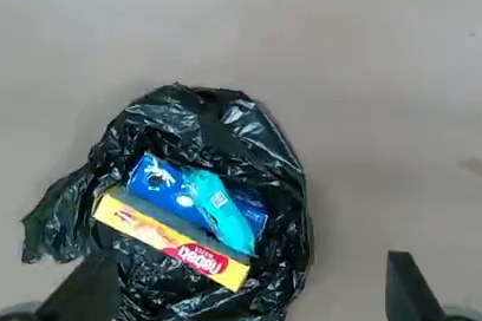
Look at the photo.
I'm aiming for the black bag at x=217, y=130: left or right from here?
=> Left, as far as I can tell.
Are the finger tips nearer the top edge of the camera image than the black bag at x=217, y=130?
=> No.
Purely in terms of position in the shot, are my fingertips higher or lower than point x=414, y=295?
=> In the shot, the fingertips appear higher than point x=414, y=295.
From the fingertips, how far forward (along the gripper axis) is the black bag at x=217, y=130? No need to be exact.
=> I'd say 0.38 m.
